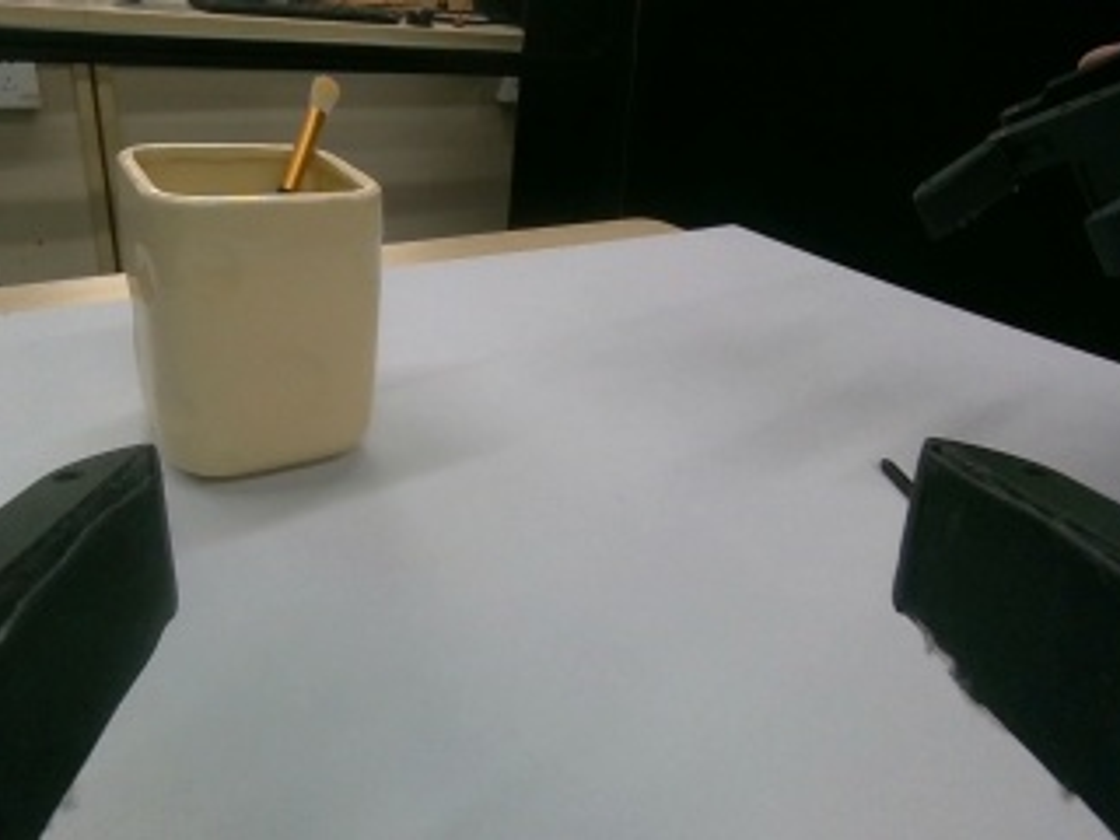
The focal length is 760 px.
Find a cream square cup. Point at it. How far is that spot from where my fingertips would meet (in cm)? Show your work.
Where the fingertips would meet: at (524, 470), depth ≈ 11.4 cm
Cream square cup: at (250, 257), depth ≈ 24.7 cm
Ahead = object depth − fingertip depth = 24.7 − 11.4 = 13.3 cm
Right of the fingertips ≈ -7.8 cm
Down from the fingertips ≈ -6.1 cm
Distance = √(ahead² + right² + down²) = √(13.3² + (-7.8)² + (-6.1)²) = 16.6 cm
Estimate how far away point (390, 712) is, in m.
0.212
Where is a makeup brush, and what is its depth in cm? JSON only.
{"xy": [320, 92], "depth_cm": 30.7}
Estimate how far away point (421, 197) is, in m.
1.850
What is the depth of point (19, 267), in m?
1.380
